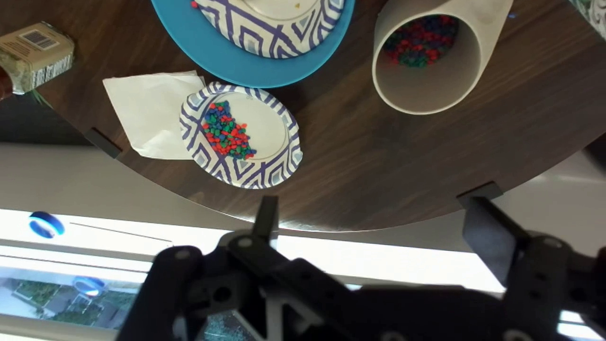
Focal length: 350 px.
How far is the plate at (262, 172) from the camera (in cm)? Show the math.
Actual size ≈ 14.6 cm
Opposite edges: (180, 127), (300, 146)
Size in pixels = √((300 − 180)² + (146 − 127)²) = 121 px
Distance from the camera = focal length × actual size / size in pixels = 350 × 14.6 / 121 = 42.2 cm
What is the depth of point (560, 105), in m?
0.362
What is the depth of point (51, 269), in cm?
110.9
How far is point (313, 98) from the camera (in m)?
0.405
